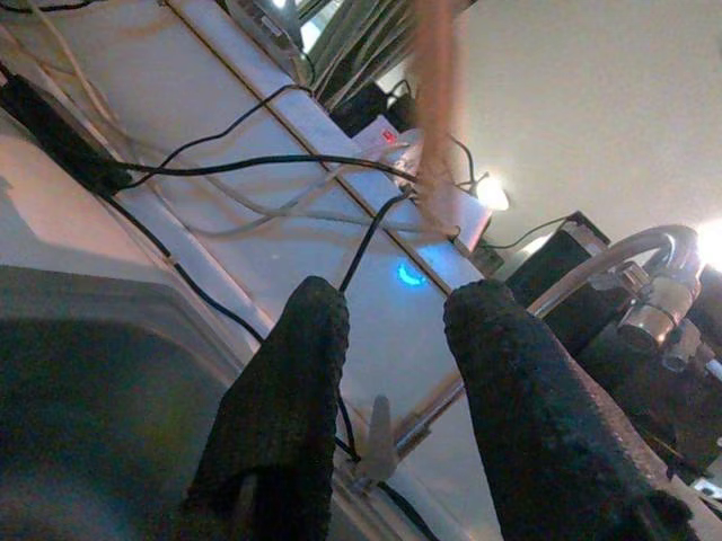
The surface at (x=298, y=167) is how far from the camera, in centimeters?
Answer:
51.0 centimeters
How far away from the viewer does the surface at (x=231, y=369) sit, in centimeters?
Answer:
43.1 centimeters
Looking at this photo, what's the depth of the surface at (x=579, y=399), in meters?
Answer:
0.063 meters
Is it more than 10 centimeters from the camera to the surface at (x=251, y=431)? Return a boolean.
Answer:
false
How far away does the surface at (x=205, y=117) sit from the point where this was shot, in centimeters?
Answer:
51.9 centimeters
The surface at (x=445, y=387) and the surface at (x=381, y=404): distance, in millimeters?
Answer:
86 millimeters
